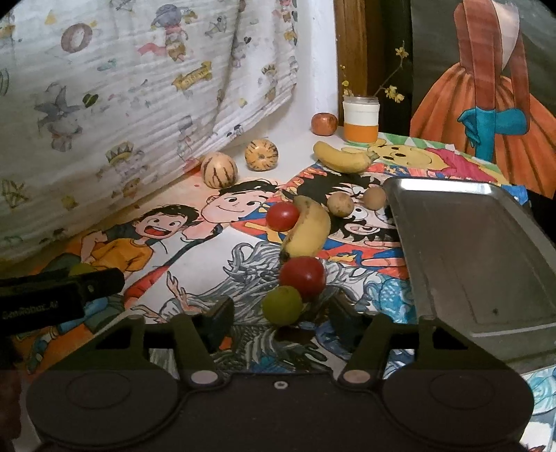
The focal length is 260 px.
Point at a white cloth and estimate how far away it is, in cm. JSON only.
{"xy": [146, 80], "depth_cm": 22.8}
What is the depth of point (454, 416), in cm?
3.5
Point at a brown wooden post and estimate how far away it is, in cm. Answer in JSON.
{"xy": [351, 45], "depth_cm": 49.2}
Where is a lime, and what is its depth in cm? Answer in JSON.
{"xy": [281, 305], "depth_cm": 15.3}
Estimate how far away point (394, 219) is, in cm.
24.4
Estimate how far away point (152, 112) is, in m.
0.253
